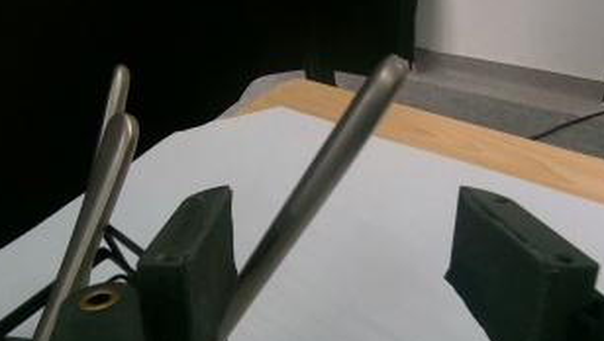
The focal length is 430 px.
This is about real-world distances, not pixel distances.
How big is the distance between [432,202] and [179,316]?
30.5 cm

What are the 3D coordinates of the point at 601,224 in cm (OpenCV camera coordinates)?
(21.6, 3.9, 30.2)

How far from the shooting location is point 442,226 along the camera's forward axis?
1.067 ft

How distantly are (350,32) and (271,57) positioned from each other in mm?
302

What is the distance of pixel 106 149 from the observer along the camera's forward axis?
154 mm

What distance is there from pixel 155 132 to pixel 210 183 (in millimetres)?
981

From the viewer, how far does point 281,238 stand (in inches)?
3.52

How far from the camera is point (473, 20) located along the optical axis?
1.702 meters

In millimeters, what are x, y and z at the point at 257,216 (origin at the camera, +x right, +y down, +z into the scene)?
(-38, 40, 367)

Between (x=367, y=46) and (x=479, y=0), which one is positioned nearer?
(x=367, y=46)

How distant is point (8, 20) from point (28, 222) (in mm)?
497

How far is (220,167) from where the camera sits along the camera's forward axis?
0.432 m

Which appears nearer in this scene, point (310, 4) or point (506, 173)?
point (506, 173)

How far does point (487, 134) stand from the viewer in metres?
0.441

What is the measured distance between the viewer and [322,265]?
1.029ft

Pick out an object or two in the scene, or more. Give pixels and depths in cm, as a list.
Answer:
- utensil (324, 169): 7.8 cm

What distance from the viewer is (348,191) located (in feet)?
1.230

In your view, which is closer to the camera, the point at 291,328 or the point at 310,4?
the point at 291,328
